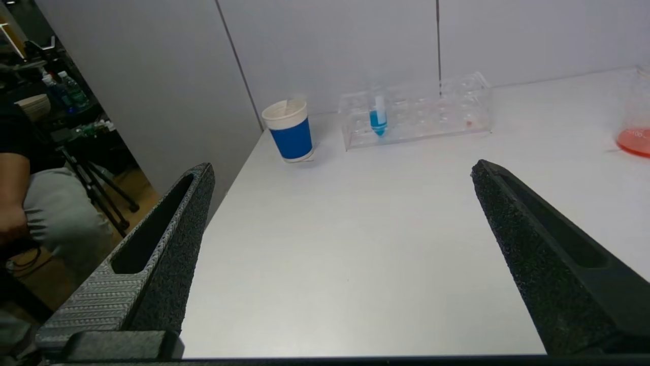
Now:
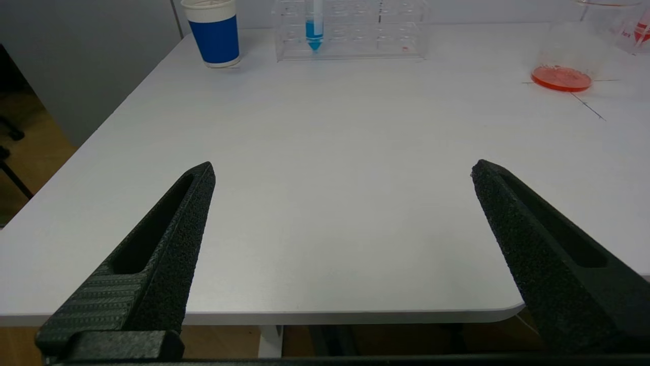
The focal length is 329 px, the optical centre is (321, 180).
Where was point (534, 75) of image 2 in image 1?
[619, 141]
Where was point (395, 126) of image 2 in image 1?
[467, 218]
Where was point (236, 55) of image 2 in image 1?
[310, 148]
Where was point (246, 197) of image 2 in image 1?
[329, 305]
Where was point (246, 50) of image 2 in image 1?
[317, 141]
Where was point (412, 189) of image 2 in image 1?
[490, 295]
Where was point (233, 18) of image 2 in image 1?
[305, 121]
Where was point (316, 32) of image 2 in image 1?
[379, 121]
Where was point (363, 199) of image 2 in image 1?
[440, 307]
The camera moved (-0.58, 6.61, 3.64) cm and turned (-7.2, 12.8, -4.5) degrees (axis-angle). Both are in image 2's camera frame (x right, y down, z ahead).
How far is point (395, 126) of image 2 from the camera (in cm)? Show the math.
In image 1: (467, 218)
Lens distortion: small
Without the rotation = (467, 218) rotated by (7.2, -12.8, 4.5) degrees = (383, 183)
Shift in y = 183 − 126 = 57 px
Pixels from centre = 183 − 180 = 3 px
Depth = (focal length × move down − pixels from centre × move ahead) ÷ shift = (329 × 6.61 − 3 × 3.64) ÷ 57 = (2174.69 − 10.92) ÷ 57 = 2163.77 ÷ 57 = 38.0 cm
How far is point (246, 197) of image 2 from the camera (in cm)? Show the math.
In image 1: (329, 305)
Lens distortion: small
Without the rotation = (329, 305) rotated by (7.2, -12.8, 4.5) degrees = (248, 259)
Shift in y = 259 − 197 = 62 px
Pixels from centre = 259 − 180 = 79 px
Depth = (focal length × move down − pixels from centre × move ahead) ÷ shift = (329 × 6.61 − 79 × 3.64) ÷ 62 = (2174.69 − 287.56) ÷ 62 = 1887.13 ÷ 62 = 30.4 cm
